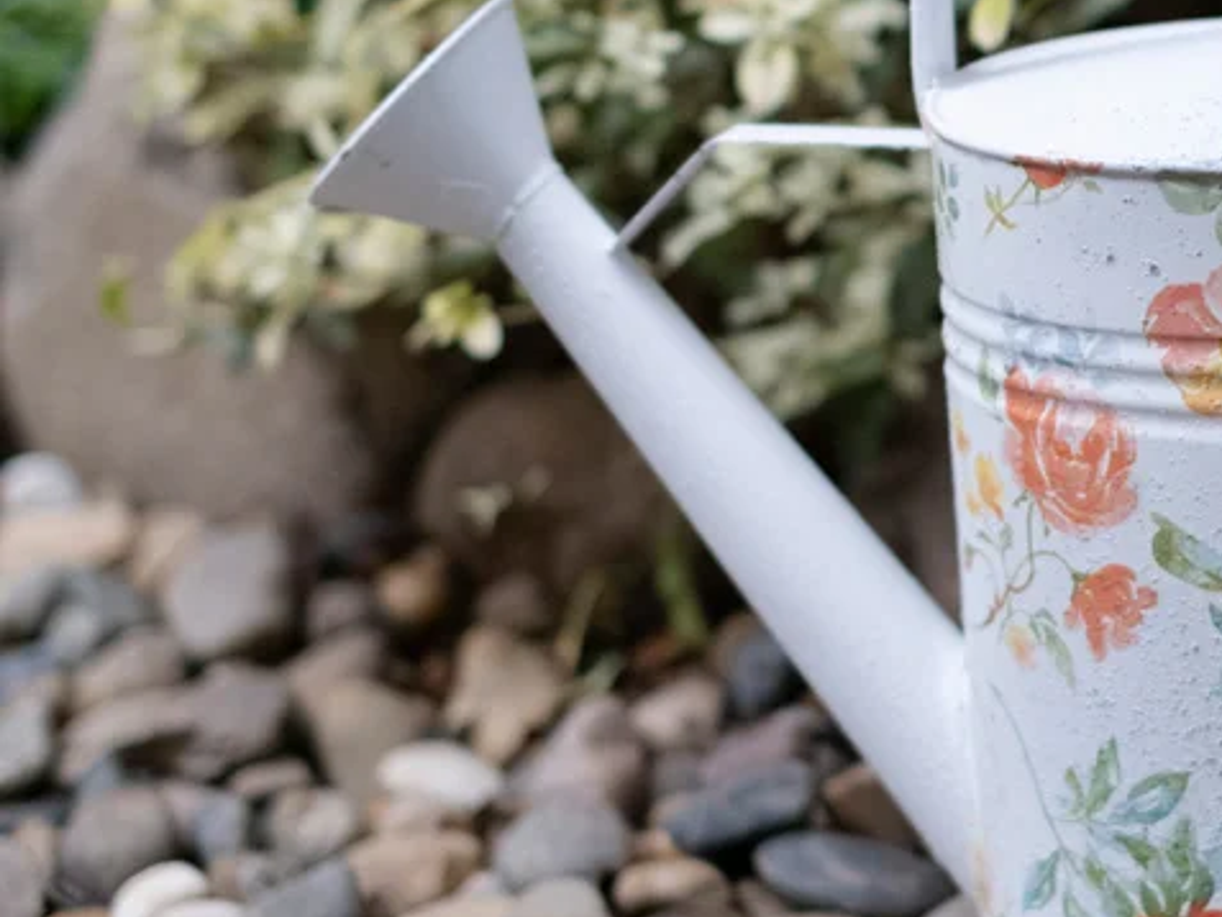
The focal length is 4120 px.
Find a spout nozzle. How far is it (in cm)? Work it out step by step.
Position in the image: (449, 137)
Edges: (377, 213), (526, 55)
Size in the image = √((526 − 377)² + (213 − 55)²) = 217 px
Actual size ≈ 4.8 cm
Depth = focal length × actual size / size in the image = 4120 × 4.8 / 217 = 91.1 cm
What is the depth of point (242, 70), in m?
1.224
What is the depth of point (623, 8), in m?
1.106
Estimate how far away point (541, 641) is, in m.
1.198
